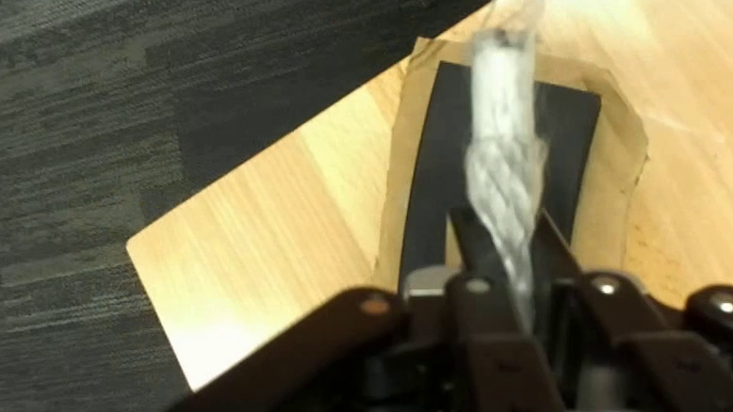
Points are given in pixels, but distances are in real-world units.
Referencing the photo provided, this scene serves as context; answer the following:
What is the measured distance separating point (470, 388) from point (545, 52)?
0.870ft

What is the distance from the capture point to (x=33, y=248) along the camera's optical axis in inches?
55.49

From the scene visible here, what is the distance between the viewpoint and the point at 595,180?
258mm

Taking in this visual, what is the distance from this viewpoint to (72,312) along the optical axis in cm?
136.3

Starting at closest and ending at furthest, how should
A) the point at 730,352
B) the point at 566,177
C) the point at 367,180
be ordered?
the point at 730,352 → the point at 566,177 → the point at 367,180

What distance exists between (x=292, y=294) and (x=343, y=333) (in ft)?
0.88

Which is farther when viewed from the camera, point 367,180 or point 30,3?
point 30,3

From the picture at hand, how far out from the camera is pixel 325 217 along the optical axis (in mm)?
370

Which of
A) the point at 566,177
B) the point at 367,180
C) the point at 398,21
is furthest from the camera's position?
the point at 398,21

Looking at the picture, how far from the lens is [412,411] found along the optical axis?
0.402 feet

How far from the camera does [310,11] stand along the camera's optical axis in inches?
46.98

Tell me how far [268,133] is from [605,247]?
0.99 metres

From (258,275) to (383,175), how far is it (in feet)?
0.30

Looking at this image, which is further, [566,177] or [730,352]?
[566,177]

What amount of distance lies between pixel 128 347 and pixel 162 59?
0.55 metres

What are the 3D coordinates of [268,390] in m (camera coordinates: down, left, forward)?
(0.026, 0.014, 0.096)

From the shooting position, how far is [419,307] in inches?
5.00

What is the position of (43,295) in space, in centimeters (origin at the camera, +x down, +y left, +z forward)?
(18.0, 64.2, 139.2)

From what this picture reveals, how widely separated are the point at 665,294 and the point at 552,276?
19.5cm

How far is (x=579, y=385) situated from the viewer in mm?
124

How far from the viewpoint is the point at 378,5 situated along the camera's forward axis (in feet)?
3.76

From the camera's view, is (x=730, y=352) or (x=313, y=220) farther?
(x=313, y=220)

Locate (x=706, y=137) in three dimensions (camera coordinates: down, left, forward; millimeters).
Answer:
(-30, -149, 301)
